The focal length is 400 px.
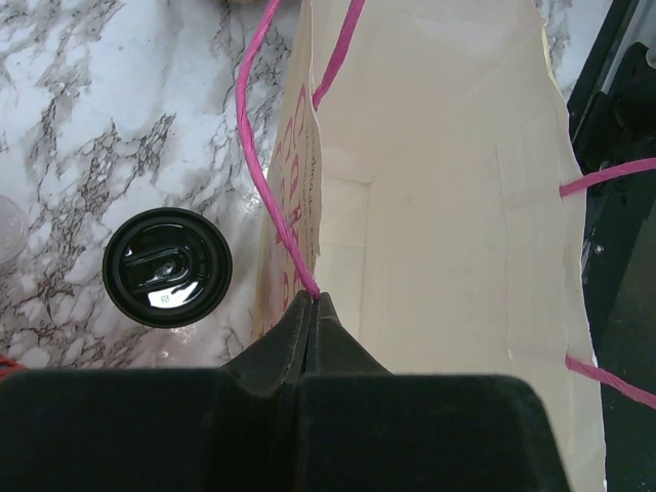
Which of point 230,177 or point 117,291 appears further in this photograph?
point 230,177

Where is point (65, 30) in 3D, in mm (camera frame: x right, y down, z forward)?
(-254, -211, 379)

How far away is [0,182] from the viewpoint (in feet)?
1.165

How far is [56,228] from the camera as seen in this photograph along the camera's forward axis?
361 millimetres

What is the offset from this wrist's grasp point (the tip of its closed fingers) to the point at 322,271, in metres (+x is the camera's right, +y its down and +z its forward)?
(-0.002, 0.000, 0.232)

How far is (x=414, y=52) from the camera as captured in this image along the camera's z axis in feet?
0.798

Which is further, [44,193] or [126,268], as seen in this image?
[44,193]

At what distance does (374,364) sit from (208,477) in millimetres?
49

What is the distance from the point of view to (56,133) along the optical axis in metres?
0.369

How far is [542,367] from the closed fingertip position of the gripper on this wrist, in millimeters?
129

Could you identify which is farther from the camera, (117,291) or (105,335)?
(105,335)

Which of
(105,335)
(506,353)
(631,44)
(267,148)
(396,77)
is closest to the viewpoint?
(506,353)

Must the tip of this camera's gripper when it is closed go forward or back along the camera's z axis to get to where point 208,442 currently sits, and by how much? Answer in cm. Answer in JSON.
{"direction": "back", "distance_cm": 11.5}

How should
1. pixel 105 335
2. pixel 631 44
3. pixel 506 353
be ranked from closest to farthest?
pixel 506 353 < pixel 105 335 < pixel 631 44

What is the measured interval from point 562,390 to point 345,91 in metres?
0.229

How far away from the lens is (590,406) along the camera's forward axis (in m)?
0.177

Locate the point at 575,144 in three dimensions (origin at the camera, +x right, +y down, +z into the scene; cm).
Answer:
(30.3, -13.2, 49.2)

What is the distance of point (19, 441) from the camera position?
30 millimetres

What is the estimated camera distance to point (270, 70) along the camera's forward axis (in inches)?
16.49

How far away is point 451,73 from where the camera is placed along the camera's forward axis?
9.90 inches

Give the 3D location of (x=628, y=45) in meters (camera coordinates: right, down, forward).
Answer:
(0.394, -0.271, 0.526)

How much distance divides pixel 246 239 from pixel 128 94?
0.180 metres

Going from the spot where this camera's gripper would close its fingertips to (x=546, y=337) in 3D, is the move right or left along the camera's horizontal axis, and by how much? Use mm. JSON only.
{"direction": "right", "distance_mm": 115}

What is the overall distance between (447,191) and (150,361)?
0.299m

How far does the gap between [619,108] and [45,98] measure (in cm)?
64.2

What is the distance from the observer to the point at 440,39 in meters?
0.229

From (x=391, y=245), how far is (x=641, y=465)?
16.40 inches
